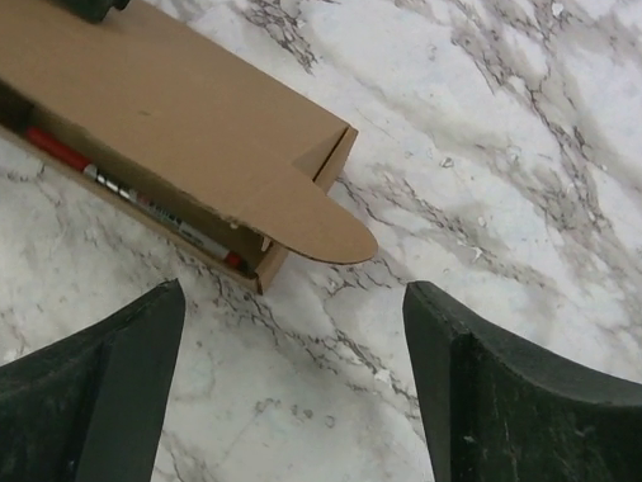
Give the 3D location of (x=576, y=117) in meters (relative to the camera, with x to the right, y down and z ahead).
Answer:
(0.168, -0.081, 0.326)

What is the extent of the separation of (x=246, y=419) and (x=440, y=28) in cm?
27.3

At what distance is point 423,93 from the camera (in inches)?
12.51

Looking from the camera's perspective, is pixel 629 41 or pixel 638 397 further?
pixel 629 41

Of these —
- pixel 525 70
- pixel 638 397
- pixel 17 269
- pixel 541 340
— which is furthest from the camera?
pixel 525 70

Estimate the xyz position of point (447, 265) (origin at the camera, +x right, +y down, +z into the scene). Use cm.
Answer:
(7.3, 1.4, 29.0)

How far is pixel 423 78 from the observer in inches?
12.62

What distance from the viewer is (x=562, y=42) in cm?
34.0

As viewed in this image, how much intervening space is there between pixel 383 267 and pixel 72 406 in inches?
8.57

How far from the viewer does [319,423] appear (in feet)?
0.857

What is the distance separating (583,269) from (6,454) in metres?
0.307

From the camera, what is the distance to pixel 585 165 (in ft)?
1.040

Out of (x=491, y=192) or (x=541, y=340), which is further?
(x=491, y=192)

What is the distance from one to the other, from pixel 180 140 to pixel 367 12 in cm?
22.4

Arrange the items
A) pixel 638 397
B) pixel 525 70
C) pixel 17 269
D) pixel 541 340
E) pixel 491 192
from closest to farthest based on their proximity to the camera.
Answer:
pixel 638 397
pixel 17 269
pixel 541 340
pixel 491 192
pixel 525 70

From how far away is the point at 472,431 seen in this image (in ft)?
0.302

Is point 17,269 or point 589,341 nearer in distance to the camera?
point 17,269

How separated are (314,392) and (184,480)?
77 millimetres

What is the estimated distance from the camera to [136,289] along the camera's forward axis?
0.880 ft

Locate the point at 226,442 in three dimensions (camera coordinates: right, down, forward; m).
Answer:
(-0.048, 0.102, 0.254)

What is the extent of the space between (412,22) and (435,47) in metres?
0.024

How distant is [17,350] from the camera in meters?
0.254

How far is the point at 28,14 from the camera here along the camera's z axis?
169mm
